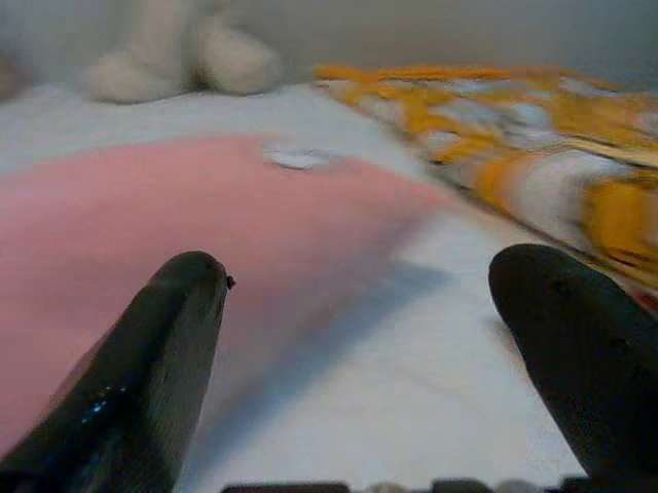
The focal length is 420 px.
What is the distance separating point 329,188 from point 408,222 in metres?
0.067

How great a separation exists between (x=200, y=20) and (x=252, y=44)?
0.398ft

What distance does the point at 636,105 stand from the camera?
2.738ft

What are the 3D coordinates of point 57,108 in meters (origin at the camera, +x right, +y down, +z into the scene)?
(-0.598, -0.299, 0.919)

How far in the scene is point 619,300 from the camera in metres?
0.070

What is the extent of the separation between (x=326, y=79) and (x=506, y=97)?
0.429 meters

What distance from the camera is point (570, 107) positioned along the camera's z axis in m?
0.792

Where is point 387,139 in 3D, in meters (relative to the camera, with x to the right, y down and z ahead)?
(0.101, -0.182, 0.728)

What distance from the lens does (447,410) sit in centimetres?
26.8

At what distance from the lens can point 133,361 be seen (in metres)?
0.060

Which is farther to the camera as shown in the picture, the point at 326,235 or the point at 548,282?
the point at 326,235

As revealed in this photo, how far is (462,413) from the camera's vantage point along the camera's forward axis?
26.5 centimetres

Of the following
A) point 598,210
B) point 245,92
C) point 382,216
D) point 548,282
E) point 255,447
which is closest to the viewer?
point 548,282

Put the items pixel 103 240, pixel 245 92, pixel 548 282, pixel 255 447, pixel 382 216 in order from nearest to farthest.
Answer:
pixel 548 282
pixel 103 240
pixel 255 447
pixel 382 216
pixel 245 92

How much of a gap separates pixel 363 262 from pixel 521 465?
149 millimetres

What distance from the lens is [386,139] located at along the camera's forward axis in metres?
0.728

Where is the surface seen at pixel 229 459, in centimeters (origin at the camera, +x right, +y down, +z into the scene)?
(-5.8, 12.5, 24.3)

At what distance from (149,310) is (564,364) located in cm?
7.5

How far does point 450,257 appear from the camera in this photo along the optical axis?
411mm

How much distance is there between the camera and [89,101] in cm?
96.8

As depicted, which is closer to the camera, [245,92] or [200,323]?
[200,323]

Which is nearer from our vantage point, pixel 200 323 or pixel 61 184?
pixel 200 323

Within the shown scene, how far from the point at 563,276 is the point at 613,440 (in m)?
0.027
